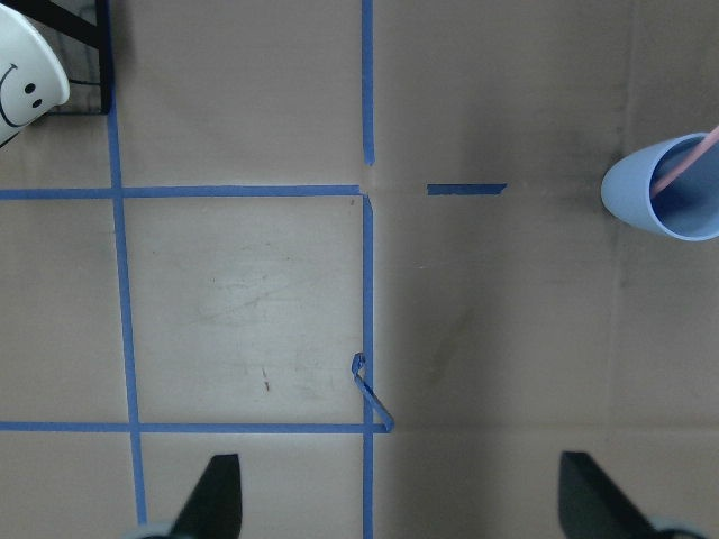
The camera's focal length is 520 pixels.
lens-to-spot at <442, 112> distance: 477 millimeters
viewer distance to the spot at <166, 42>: 473 millimeters
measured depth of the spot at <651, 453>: 523 millimeters
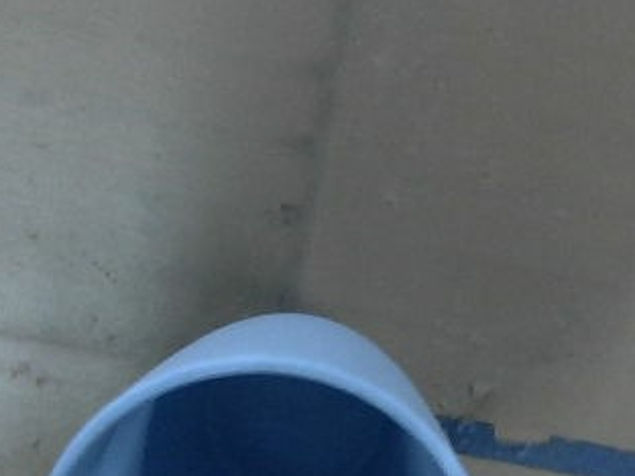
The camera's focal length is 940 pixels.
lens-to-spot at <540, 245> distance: 252 millimeters
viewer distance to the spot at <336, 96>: 251 millimeters
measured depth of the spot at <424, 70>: 249 millimeters
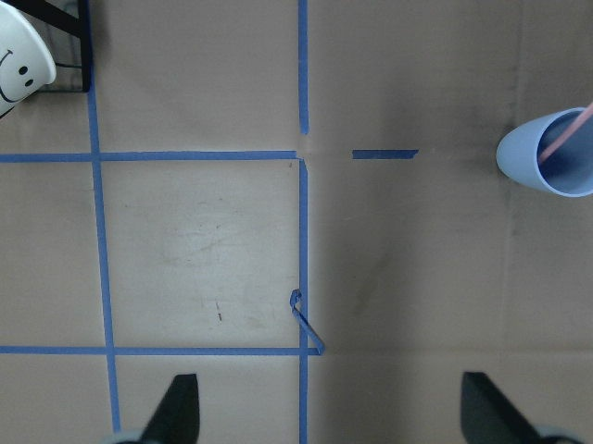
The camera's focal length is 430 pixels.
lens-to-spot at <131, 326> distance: 526 millimeters
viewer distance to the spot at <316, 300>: 515 millimeters
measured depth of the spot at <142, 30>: 471 millimeters
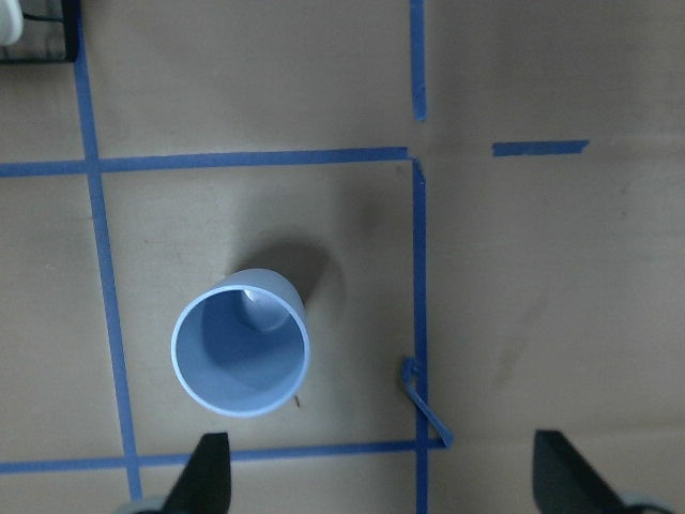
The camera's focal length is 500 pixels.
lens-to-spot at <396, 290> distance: 390 millimeters
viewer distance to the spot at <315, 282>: 386 millimeters
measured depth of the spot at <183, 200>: 369 millimeters
